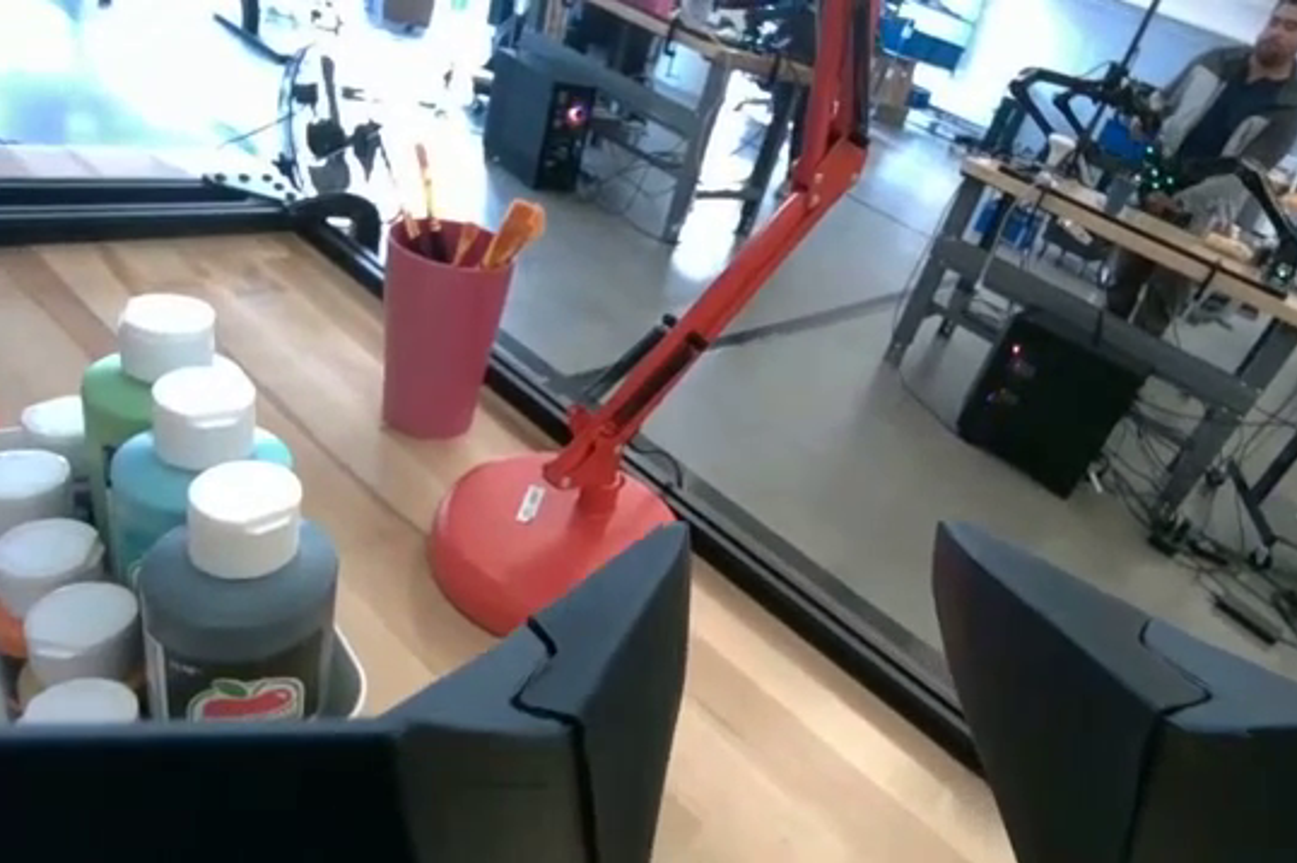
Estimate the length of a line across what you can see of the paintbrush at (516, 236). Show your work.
Physical size ~ 4.5 cm
Opposite edges: (501, 266), (535, 202)
Size in the image = sqrt((535 - 501)**2 + (266 - 202)**2) = 72 px
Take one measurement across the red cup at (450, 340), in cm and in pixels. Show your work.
Physical size ~ 6.3 cm
Opposite edges: (387, 325), (490, 350)
Size in the image = sqrt((490 - 387)**2 + (350 - 325)**2) = 106 px
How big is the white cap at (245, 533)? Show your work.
Physical size ~ 3.2 cm
Opposite edges: (245, 461), (245, 577)
Size in the image = 577 - 461 = 116 px
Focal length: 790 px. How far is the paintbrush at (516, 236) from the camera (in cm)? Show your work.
Distance = focal length * physical size / size in the image = 790 * 4.5 / 72 = 49.4 cm
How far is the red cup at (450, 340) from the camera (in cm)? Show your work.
Distance = focal length * physical size / size in the image = 790 * 6.3 / 106 = 47.0 cm
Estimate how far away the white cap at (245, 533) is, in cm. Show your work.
Distance = focal length * physical size / size in the image = 790 * 3.2 / 116 = 21.8 cm
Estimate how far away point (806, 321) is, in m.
3.24
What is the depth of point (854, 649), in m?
0.47
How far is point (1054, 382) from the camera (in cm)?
252.3
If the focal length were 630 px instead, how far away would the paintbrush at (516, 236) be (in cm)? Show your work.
Distance = focal length * physical size / size in the image = 630 * 4.5 / 72 = 39.4 cm
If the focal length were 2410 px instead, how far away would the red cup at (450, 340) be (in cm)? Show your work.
Distance = focal length * physical size / size in the image = 2410 * 6.3 / 106 = 143.2 cm
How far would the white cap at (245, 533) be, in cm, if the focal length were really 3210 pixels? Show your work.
Distance = focal length * physical size / size in the image = 3210 * 3.2 / 116 = 88.6 cm
